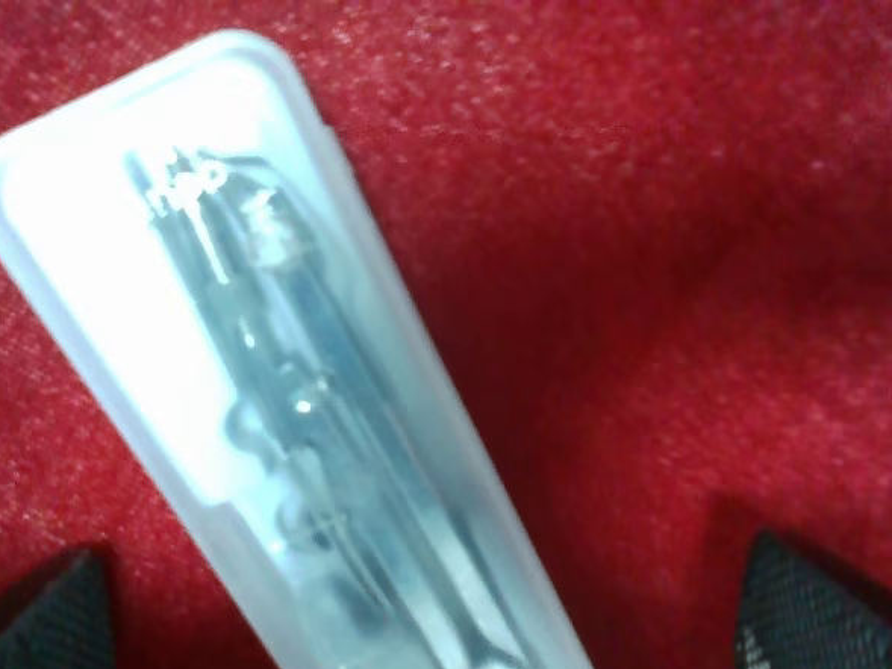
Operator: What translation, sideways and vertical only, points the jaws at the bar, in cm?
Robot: left by 2.0 / up by 3.0
